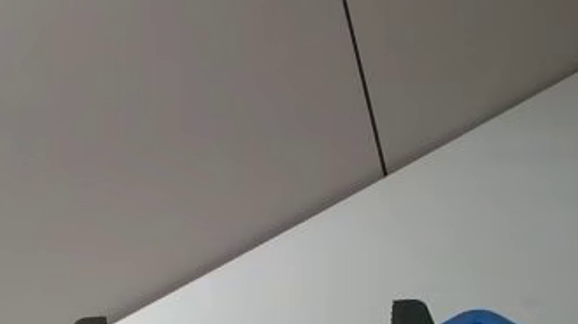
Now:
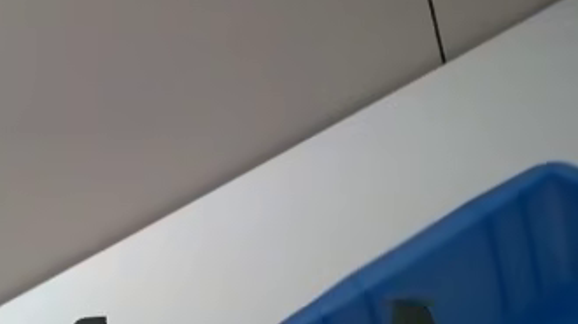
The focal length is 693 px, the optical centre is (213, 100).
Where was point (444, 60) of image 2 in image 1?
[384, 172]
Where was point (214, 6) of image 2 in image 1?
[156, 121]
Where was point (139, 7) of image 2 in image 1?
[80, 122]
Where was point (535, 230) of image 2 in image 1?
out of view
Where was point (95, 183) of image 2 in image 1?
[27, 299]
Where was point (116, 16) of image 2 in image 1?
[56, 131]
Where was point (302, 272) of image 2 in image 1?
out of view
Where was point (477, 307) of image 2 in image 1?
out of view
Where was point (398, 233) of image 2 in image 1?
out of view
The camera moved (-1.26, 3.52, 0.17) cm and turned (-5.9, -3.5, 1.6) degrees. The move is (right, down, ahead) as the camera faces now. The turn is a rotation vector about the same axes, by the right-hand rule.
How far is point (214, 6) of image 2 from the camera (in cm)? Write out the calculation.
In image 1: (156, 121)
Lens distortion: small
With the camera's turn undone = (156, 121) rotated by (5.9, 3.5, -1.6) degrees = (198, 51)
Shift in y = 51 - 6 = 45 px
Pixels from centre = 51 - 100 = -49 px
Depth = (focal length × move down - pixels from centre × move ahead) / shift = (693 × 3.52 - (-49) × 0.17) / 45 = (2439.36 - (-8.33)) / 45 = 2447.69 / 45 = 54.4 cm
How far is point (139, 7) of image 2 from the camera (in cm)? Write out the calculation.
In image 1: (80, 122)
Lens distortion: small
With the camera's turn undone = (80, 122) rotated by (5.9, 3.5, -1.6) degrees = (123, 54)
Shift in y = 54 - 7 = 47 px
Pixels from centre = 54 - 100 = -46 px
Depth = (focal length × move down - pixels from centre × move ahead) / shift = (693 × 3.52 - (-46) × 0.17) / 47 = (2439.36 - (-7.82)) / 47 = 2447.18 / 47 = 52.1 cm
